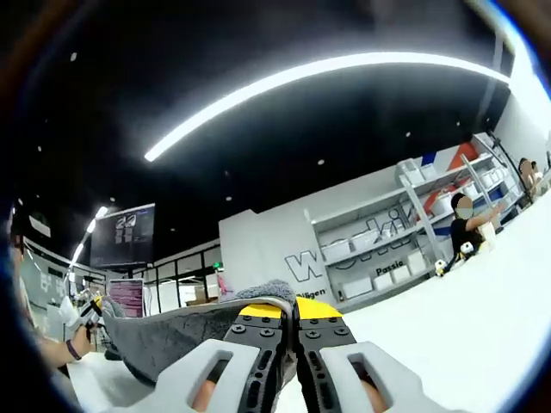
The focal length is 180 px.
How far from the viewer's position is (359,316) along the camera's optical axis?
2.420ft

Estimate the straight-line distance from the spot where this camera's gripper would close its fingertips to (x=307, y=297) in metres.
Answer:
2.729

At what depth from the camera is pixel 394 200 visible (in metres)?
2.404

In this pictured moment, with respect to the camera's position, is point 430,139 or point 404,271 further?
point 430,139

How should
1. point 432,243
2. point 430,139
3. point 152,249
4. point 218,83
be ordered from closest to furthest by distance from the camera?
1. point 152,249
2. point 218,83
3. point 432,243
4. point 430,139

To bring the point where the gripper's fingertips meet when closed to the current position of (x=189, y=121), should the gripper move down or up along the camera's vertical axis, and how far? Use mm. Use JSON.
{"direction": "up", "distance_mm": 936}

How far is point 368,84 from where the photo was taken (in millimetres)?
1654

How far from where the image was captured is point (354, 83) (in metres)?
1.631

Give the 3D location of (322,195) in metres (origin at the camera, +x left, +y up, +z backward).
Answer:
(-0.628, 0.339, -3.169)

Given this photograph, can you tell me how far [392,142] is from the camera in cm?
256.9

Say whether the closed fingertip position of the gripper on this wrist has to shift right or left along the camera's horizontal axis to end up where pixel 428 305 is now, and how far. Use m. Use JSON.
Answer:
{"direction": "right", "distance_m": 0.453}

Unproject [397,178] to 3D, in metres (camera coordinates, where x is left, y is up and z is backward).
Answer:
(-1.805, 0.596, -2.549)

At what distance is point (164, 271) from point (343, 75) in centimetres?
574.6

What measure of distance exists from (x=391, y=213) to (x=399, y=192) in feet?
1.971

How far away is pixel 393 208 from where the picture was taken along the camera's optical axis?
2.652m

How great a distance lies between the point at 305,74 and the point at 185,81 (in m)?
1.182

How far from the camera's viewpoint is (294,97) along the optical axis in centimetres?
174.0

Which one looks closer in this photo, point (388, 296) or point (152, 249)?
point (152, 249)

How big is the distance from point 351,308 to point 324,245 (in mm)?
1078

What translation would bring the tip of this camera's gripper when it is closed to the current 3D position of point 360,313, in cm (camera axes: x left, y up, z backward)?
(-36.9, -45.7, -66.3)

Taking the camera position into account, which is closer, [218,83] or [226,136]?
[218,83]

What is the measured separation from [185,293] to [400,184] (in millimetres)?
5095

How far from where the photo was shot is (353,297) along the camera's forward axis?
2.116 metres

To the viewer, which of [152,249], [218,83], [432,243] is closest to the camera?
[152,249]

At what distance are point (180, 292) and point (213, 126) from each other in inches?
157.52

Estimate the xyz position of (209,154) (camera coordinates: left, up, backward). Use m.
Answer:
(1.000, 0.785, -2.120)

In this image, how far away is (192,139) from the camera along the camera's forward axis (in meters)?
1.849
